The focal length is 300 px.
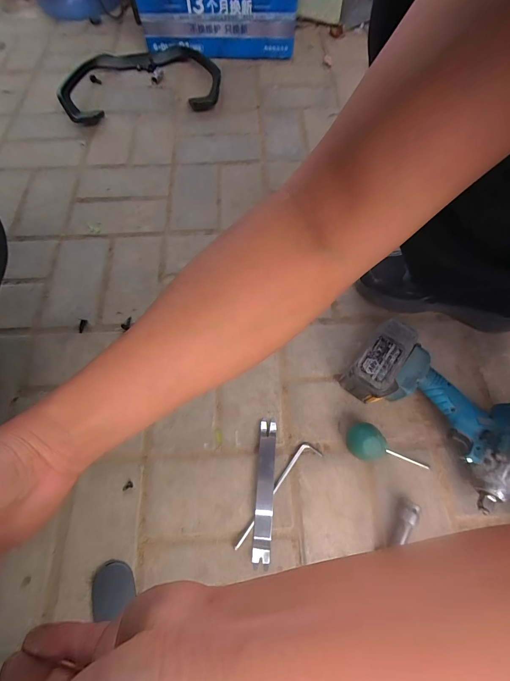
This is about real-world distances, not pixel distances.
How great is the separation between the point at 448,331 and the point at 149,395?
49.3 centimetres

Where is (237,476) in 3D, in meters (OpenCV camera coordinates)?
(-0.024, 0.183, 0.408)

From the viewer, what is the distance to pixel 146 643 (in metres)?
0.128

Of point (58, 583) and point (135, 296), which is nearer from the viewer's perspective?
point (58, 583)

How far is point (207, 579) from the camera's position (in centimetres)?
35.0

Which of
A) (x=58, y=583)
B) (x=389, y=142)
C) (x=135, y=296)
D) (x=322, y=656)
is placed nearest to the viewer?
(x=322, y=656)

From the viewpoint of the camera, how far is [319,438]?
425 millimetres

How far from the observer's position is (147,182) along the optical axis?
63.6 centimetres

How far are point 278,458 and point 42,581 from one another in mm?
315

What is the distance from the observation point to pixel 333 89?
77.1cm

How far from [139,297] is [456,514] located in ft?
1.838

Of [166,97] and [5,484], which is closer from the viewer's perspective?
[5,484]

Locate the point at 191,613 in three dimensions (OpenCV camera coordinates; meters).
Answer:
(-0.029, 0.124, 0.138)

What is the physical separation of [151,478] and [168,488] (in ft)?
0.087

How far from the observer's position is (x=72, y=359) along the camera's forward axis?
1.559 ft

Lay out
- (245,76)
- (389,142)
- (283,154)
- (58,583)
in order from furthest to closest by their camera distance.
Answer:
(245,76) > (283,154) > (58,583) > (389,142)

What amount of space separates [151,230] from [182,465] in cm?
43.4

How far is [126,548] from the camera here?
1.234ft

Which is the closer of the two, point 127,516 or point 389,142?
point 389,142

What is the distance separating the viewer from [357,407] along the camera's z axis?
0.446 metres

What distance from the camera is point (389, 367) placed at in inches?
15.70

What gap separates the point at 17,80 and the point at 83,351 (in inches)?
33.52

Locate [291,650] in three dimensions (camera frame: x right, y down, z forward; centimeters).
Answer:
(1.4, 12.0, 11.7)
